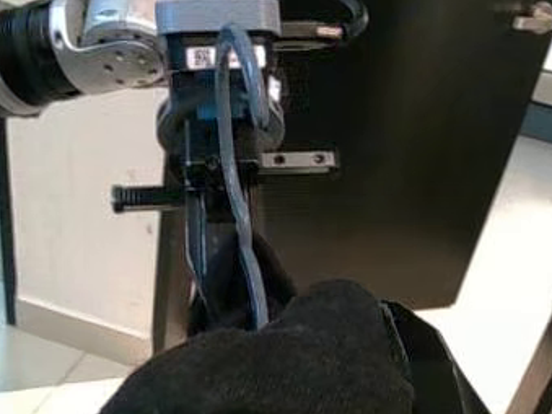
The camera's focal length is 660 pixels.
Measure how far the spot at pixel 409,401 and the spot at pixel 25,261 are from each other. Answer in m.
About 1.194 metres.
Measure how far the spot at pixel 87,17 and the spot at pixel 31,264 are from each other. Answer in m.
About 0.887 metres.
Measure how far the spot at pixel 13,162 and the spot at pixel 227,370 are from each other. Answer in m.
About 1.110 metres.
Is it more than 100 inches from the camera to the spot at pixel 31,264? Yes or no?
No.
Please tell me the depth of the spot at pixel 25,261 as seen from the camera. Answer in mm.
About 1178 millimetres.
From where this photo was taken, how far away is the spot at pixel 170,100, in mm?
About 328 millimetres.
